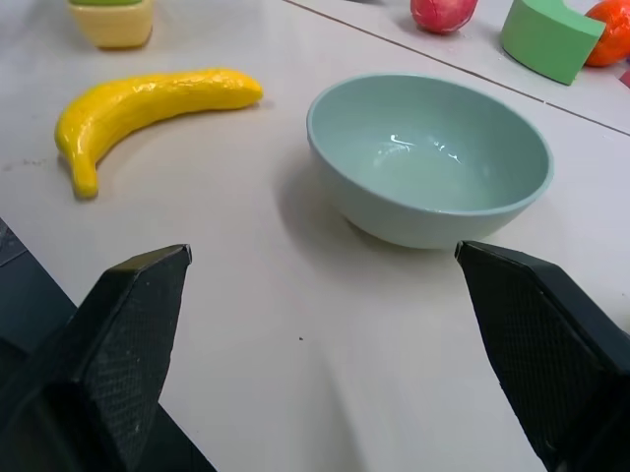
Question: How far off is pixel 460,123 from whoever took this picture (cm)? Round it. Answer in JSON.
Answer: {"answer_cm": 27}

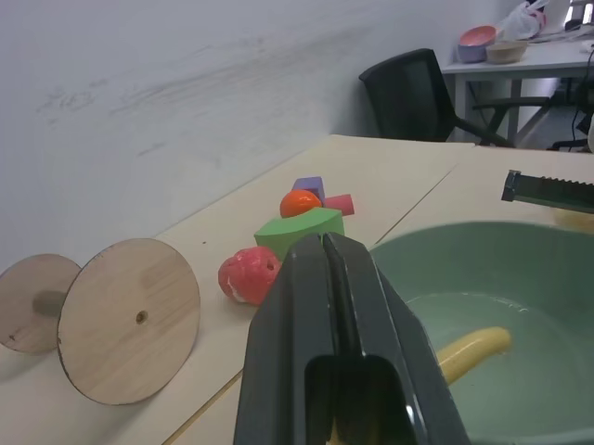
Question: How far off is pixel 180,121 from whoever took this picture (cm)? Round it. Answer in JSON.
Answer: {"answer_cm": 68}

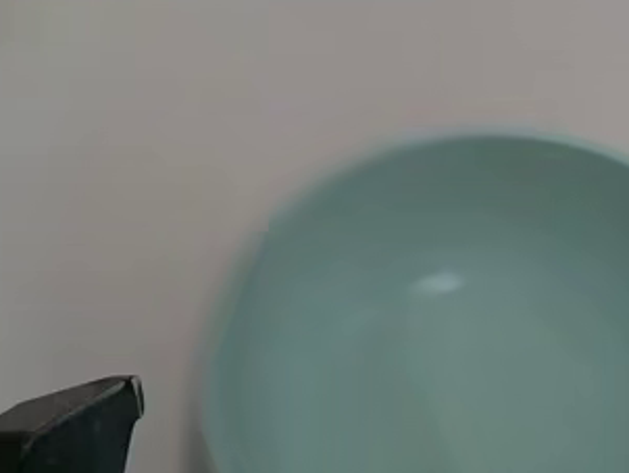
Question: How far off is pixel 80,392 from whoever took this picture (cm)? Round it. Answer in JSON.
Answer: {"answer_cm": 10}

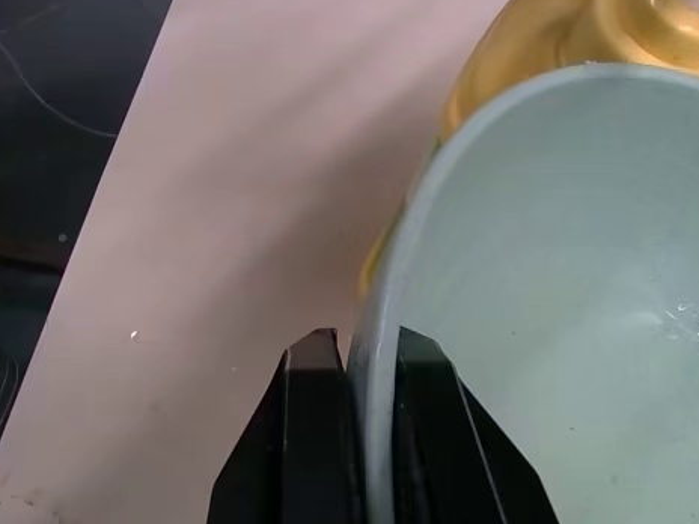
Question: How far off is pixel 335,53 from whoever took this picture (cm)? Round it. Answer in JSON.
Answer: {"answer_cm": 33}

